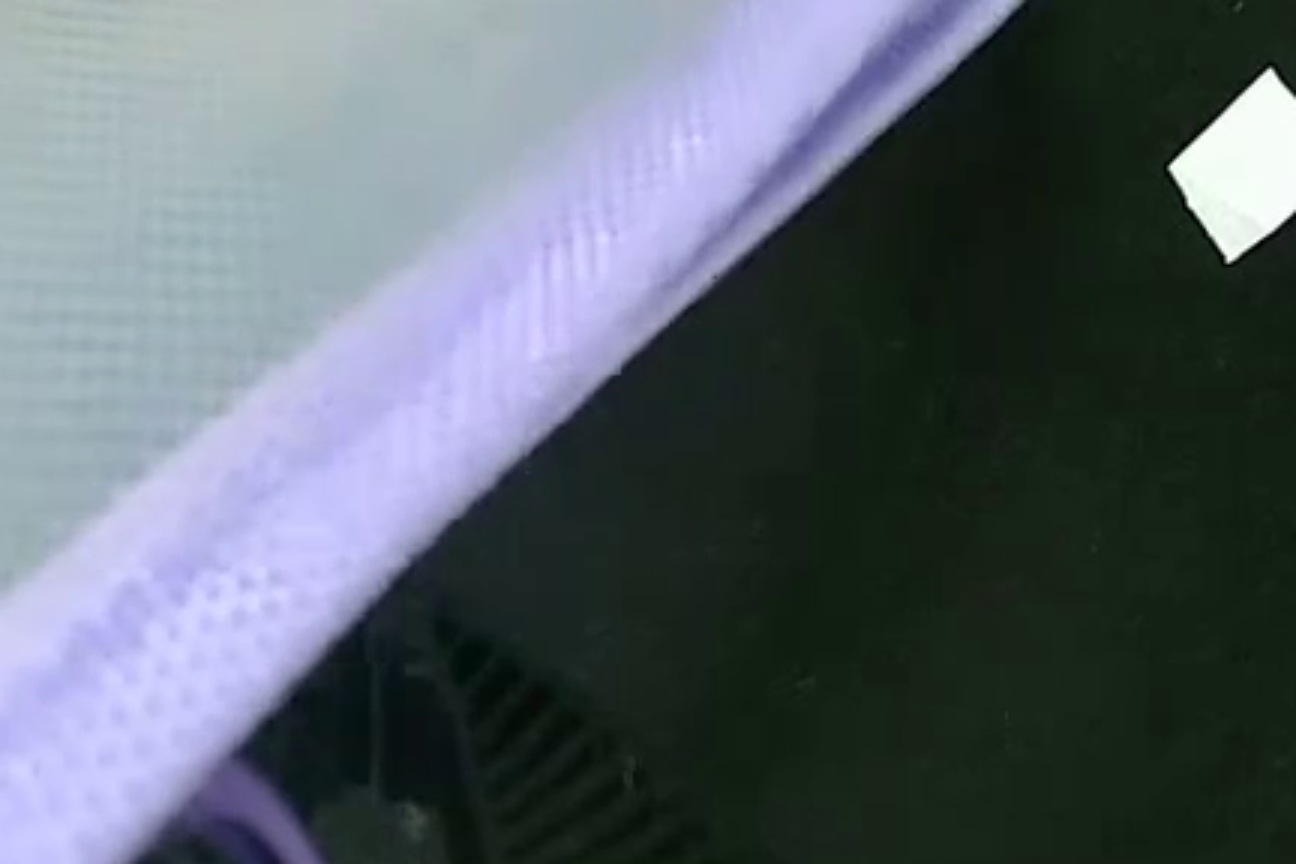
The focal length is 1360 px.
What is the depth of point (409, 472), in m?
0.087
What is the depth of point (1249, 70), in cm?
22.9
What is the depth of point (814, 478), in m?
0.247
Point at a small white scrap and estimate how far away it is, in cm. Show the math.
Position in the image: (1258, 160)
Edge pixels: (1213, 124), (1295, 215)
Size in pixels = sqrt((1295 - 1213)^2 + (215 - 124)^2) = 122 px
Actual size: about 2.2 cm
Distance from the camera = focal length * actual size / size in pixels = 1360 * 2.2 / 122 = 24.5 cm
